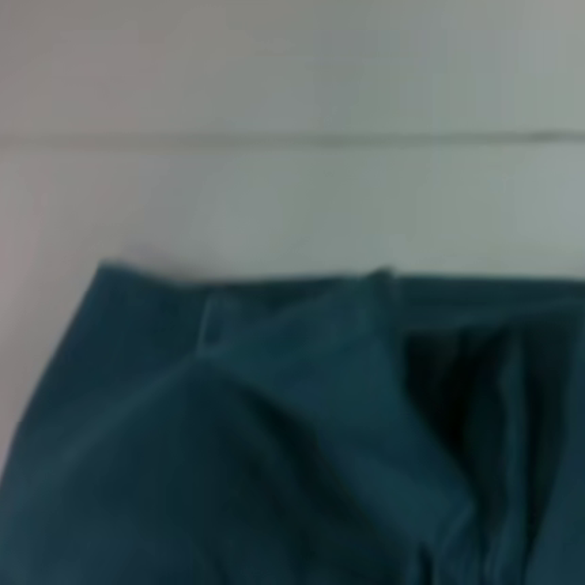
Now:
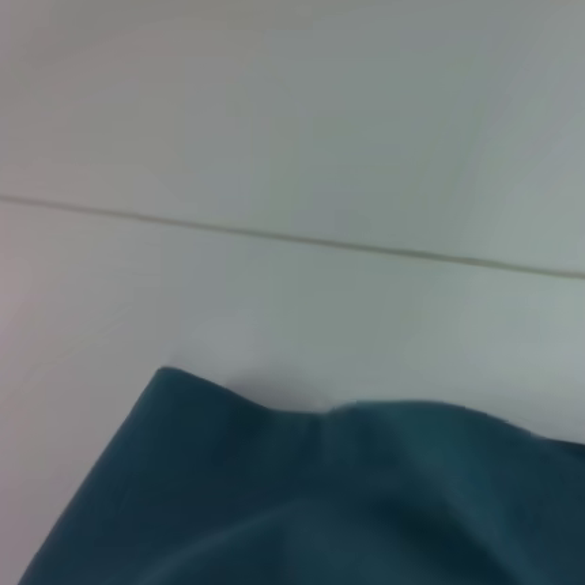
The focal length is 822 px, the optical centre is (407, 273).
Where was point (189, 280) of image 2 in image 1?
[127, 175]
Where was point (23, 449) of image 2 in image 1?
[21, 328]
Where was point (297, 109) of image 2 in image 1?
[199, 2]
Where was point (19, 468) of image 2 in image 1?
[21, 343]
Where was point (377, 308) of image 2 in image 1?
[274, 178]
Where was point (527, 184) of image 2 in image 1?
[390, 49]
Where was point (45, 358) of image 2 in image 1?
[26, 255]
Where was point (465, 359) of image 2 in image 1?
[342, 212]
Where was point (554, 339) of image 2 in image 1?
[409, 186]
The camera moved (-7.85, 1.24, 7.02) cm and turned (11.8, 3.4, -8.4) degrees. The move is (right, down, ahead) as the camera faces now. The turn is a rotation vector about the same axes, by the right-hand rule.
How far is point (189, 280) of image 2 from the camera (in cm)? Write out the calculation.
Same point in image 1: (127, 175)
Lens distortion: small
Corrected for the turn = (127, 175) rotated by (-11.8, -3.4, 8.4) degrees = (79, 300)
Shift in x = 79 − 189 = -110 px
Pixels from centre = 79 − 407 = -328 px
Depth = (focal length × move right − pixels from centre × move ahead) / shift = (822 × (-7.85) − (-328) × 7.02) / (-110) = (-6452.7 − (-2302.56)) / (-110) = -4150.14 / (-110) = 37.7 cm
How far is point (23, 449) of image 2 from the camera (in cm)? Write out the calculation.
Same point in image 1: (21, 328)
Lens distortion: small
Corrected for the turn = (21, 328) rotated by (-11.8, -3.4, 8.4) degrees = (-70, 441)
Shift in x = -70 − 23 = -93 px
Pixels from centre = -70 − 407 = -477 px
Depth = (focal length × move right − pixels from centre × move ahead) / shift = (822 × (-7.85) − (-477) × 7.02) / (-93) = (-6452.7 − (-3348.54)) / (-93) = -3104.16 / (-93) = 33.4 cm
